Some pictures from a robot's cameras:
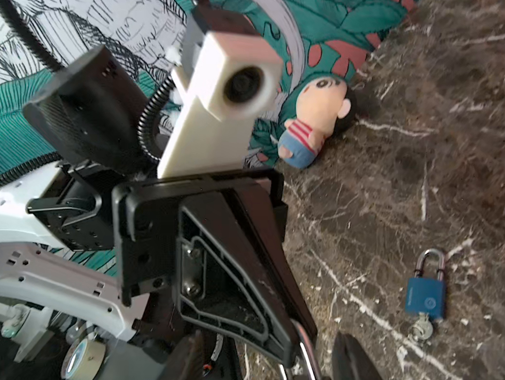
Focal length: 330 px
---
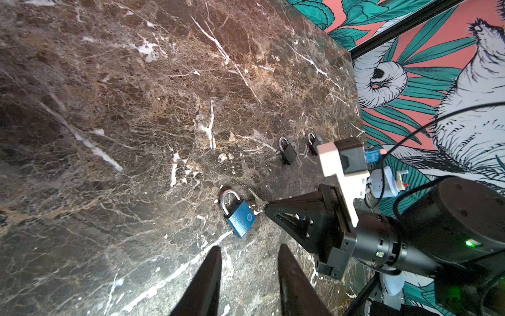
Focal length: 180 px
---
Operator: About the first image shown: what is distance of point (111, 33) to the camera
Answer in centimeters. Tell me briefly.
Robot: The distance from the camera to point (111, 33) is 59.8 cm.
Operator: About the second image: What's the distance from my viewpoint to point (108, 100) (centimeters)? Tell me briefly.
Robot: The camera sees point (108, 100) at a depth of 18.9 cm.
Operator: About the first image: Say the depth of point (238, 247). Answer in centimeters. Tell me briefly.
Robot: The camera sees point (238, 247) at a depth of 14.9 cm.
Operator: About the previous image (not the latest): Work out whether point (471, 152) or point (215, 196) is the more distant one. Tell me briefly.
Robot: Depth comparison of point (471, 152) and point (215, 196): the farther is point (471, 152).
